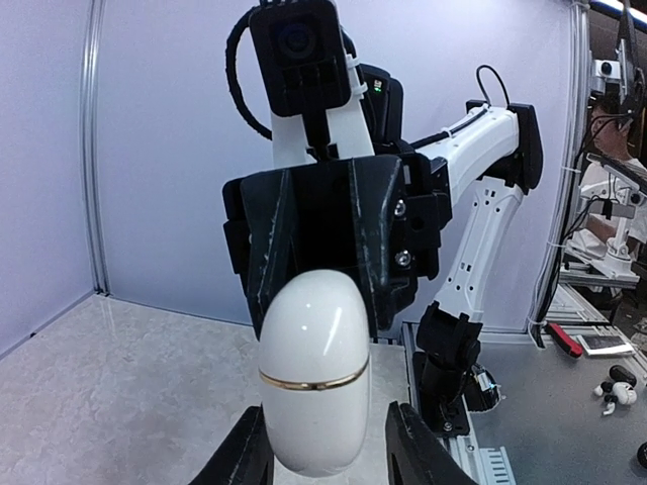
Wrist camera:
which one is more distant the surface at x=351, y=381 or the surface at x=363, y=32
Answer: surface at x=363, y=32
Of the surface at x=111, y=395 and the surface at x=314, y=199, which has the smaller depth?
Answer: surface at x=314, y=199
In this image, is the surface at x=514, y=58 over 1.3 metres away from the camera? Yes or no?
Answer: no
How far is the surface at x=580, y=264 from me, looking through this camera in m? Digits only.
Answer: 1.056
What's the camera depth reading for the surface at x=60, y=40 in m? Digits only.
Answer: 0.522
What is the distance between the surface at x=351, y=381 and the surface at x=111, y=395, measured point to point in m? Digits only.
Answer: 0.526
